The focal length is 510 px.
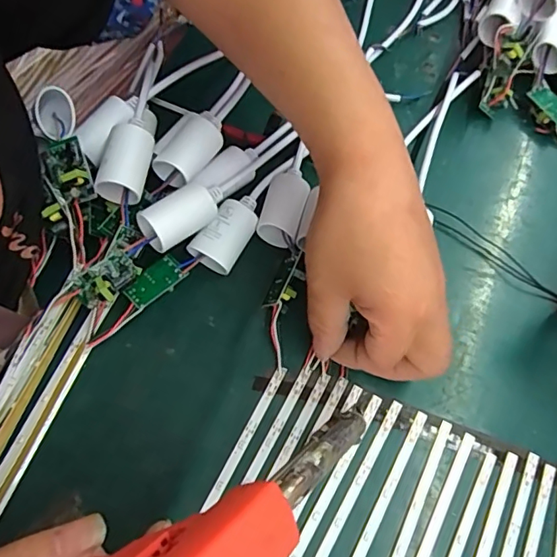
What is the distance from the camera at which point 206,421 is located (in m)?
0.305

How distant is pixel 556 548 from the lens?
290mm

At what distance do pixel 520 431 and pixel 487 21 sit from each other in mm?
302

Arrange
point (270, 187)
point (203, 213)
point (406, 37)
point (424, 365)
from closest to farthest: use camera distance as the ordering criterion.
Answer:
point (424, 365) → point (203, 213) → point (270, 187) → point (406, 37)

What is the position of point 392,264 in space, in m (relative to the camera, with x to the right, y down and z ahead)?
(0.055, -0.007, 0.250)

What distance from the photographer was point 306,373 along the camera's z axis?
1.042ft

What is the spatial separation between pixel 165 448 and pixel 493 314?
0.740 ft

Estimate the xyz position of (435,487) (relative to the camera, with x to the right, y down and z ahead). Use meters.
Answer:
(0.091, 0.121, 0.297)

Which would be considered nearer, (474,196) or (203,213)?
(203,213)

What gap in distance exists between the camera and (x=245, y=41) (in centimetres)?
28.6

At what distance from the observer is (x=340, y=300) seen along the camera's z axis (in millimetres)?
272

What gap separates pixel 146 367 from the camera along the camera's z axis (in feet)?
1.041

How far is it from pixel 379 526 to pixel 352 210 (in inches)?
6.94

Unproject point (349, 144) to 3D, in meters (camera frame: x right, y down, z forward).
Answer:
(0.034, -0.065, 0.249)

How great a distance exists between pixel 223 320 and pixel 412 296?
12.9 cm

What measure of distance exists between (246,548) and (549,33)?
40.9cm

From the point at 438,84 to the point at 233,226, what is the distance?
218 millimetres

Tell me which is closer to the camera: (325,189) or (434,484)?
(325,189)

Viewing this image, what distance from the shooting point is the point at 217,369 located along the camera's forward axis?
1.045 ft

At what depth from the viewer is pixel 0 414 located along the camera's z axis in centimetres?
28.4

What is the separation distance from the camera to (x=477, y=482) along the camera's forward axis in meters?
0.299

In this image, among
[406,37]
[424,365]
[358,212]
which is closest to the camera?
[358,212]

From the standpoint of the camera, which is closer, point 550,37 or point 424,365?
point 424,365
